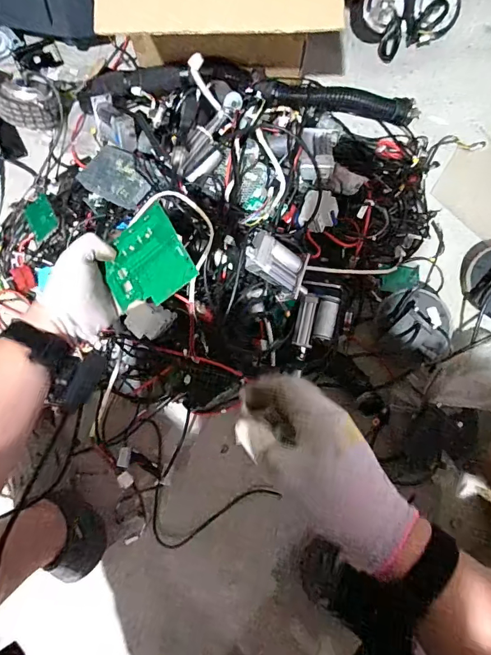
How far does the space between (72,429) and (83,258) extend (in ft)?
1.36

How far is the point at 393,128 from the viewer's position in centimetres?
97.3

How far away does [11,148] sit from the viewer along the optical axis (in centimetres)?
94.6

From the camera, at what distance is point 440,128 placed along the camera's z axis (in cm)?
95.6

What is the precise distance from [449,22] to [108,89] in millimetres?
800

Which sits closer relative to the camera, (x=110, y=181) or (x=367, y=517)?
(x=367, y=517)

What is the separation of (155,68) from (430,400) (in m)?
0.86

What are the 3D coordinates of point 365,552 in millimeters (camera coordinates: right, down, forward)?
(82, 152, 303)

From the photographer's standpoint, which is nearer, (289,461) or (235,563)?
(289,461)

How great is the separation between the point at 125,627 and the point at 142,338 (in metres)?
0.49

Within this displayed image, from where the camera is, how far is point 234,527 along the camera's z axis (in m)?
0.85

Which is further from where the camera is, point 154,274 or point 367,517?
point 154,274

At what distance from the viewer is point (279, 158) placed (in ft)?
2.62

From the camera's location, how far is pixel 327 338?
0.81 m

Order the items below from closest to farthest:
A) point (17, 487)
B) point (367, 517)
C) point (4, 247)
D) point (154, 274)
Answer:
point (367, 517)
point (154, 274)
point (17, 487)
point (4, 247)

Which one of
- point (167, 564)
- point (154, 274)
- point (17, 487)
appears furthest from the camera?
point (167, 564)

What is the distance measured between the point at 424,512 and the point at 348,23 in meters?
1.10

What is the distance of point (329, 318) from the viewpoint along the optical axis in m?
0.81

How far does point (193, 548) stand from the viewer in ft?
2.75

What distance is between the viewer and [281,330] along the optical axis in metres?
0.81

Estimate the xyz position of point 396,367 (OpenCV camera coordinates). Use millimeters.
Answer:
(293, 74, 830)

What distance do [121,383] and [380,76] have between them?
3.022 feet

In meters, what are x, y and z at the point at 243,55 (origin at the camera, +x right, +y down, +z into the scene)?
(-0.004, -0.592, 0.904)
